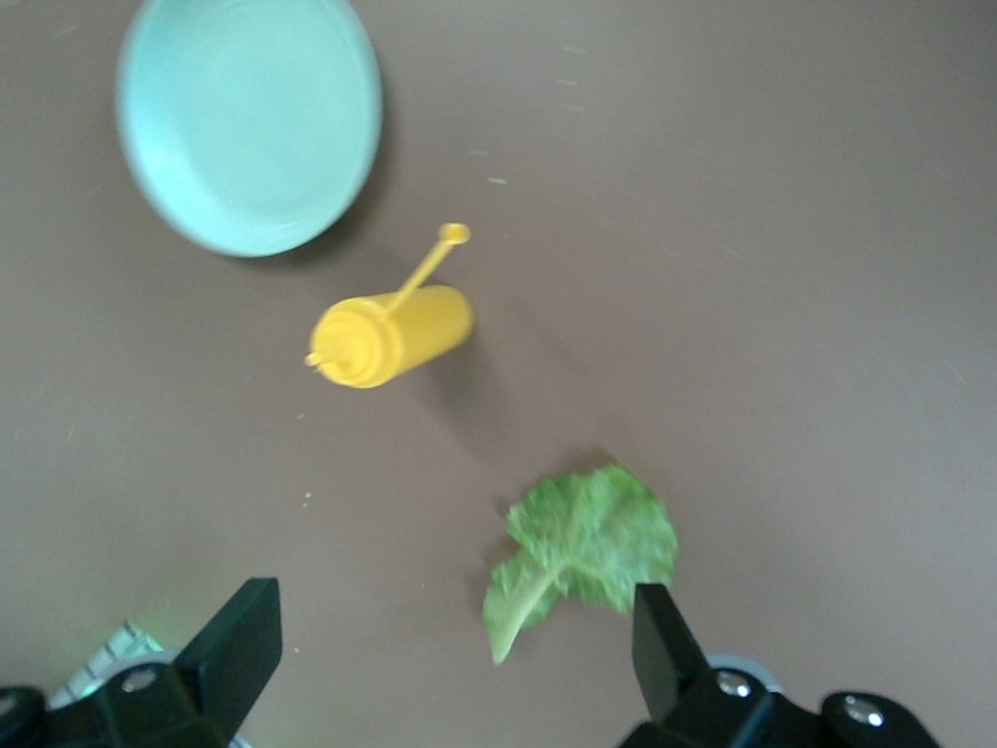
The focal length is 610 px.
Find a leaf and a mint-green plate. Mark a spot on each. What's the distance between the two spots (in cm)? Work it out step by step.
Leaf: pixel (594, 533), depth ≈ 43.1 cm
Mint-green plate: pixel (251, 97), depth ≈ 44.0 cm
Gap across the image ≈ 40.4 cm
Depth gap = 44.0 - 43.1 = 0.9 cm
Total distance = √(gap across the image² + depth gap²) = √(40.4² + 0.9²) = 40.4 cm
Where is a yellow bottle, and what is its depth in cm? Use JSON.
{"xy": [368, 338], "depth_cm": 29.8}
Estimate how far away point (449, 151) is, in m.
0.42
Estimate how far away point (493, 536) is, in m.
0.47
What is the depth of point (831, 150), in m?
0.37
